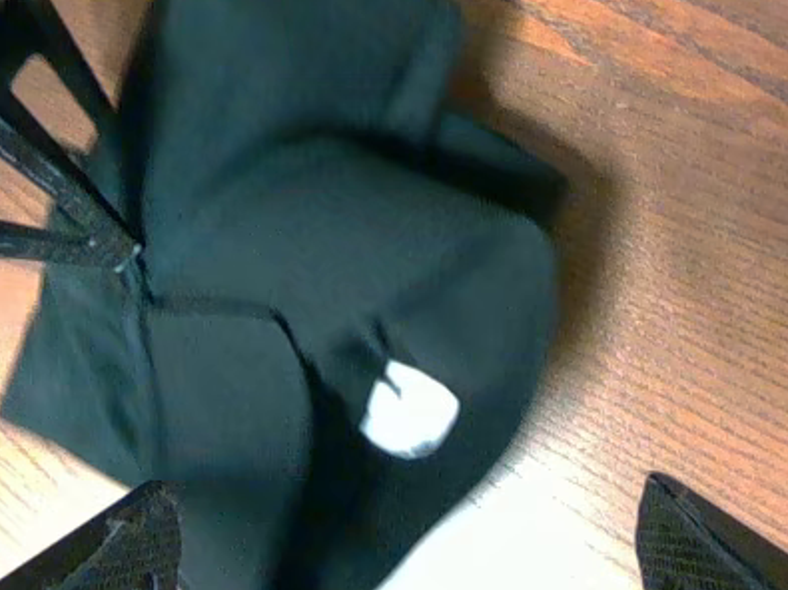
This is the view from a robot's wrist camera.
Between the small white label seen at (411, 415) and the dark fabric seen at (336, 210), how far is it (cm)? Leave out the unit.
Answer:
8.0
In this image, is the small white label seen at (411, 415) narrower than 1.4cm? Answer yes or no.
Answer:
No.
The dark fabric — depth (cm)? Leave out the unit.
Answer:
22.9
